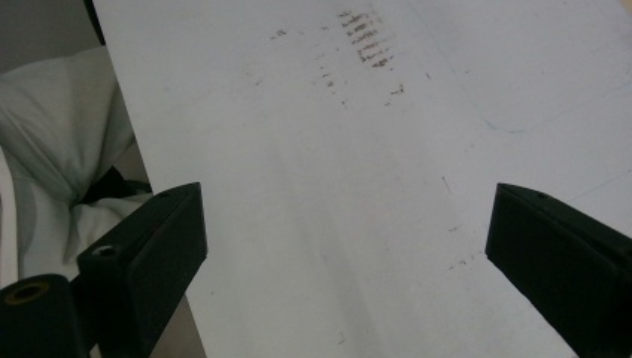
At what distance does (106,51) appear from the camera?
460 millimetres

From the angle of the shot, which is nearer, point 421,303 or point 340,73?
point 421,303

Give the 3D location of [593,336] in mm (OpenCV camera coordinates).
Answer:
(56, 32, 65)

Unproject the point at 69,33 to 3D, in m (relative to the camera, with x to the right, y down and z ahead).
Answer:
(-0.821, -0.484, 1.073)

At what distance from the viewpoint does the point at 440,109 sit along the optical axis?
301 mm

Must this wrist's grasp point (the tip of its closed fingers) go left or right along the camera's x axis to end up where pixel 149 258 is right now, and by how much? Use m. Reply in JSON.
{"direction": "left", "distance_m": 0.043}

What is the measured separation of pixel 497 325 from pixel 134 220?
0.278 metres

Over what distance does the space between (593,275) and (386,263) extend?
207 millimetres

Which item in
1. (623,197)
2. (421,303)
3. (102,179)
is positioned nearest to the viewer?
(421,303)

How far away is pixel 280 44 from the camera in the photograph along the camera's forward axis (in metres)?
0.316

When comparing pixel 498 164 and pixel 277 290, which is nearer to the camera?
pixel 277 290

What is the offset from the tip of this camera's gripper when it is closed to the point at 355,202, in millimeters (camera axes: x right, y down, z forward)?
(25, 14, 165)

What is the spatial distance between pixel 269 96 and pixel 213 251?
147mm

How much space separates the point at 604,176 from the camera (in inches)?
11.24

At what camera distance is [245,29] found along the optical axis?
320 millimetres

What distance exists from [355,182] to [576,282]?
216 mm

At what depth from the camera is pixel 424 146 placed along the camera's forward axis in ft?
0.955

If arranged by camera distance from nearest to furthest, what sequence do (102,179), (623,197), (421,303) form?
(421,303)
(623,197)
(102,179)

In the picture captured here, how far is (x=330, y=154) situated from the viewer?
28.8 cm

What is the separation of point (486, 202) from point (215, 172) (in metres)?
0.237

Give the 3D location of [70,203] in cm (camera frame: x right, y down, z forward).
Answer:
(-31.6, 3.2, 41.5)

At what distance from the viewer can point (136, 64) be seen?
0.309m

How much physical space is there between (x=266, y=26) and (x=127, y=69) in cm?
13.9

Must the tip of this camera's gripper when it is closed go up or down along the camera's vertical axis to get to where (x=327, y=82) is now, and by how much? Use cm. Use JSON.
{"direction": "up", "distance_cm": 9.7}

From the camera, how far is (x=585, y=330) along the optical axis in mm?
67

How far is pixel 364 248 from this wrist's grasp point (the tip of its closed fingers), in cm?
16.6

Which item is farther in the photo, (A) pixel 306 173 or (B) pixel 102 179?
(B) pixel 102 179
